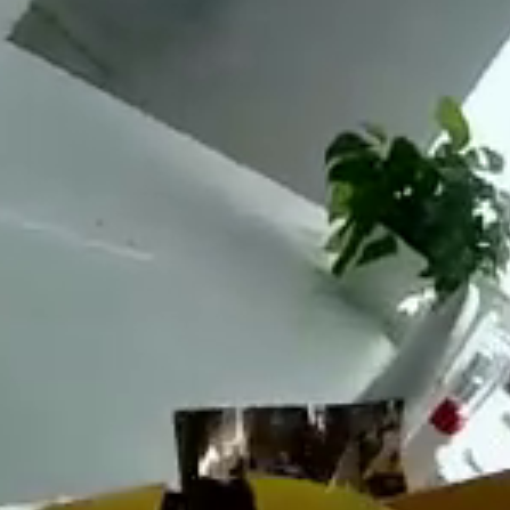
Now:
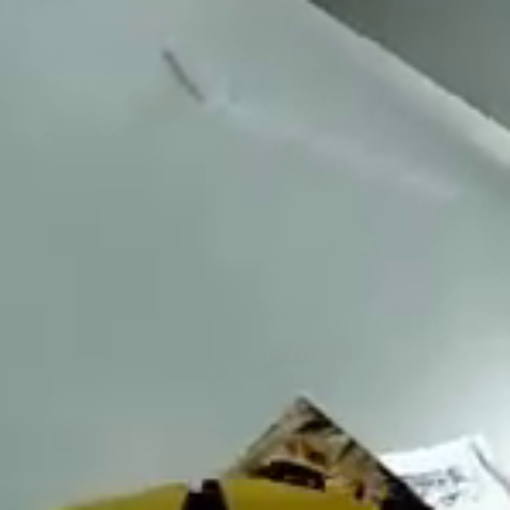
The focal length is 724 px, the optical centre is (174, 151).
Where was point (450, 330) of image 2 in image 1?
[122, 394]
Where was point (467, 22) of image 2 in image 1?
[244, 76]
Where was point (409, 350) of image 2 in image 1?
[66, 415]
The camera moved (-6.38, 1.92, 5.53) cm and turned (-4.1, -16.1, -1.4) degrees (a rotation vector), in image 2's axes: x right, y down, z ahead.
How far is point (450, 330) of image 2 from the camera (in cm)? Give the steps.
Match in image 1: (122, 394)
Lens distortion: too large to triangulate
Depth ≈ 35.6 cm
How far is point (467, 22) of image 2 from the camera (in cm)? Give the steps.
Match in image 1: (244, 76)
Lens distortion: too large to triangulate
Depth ≈ 279.7 cm
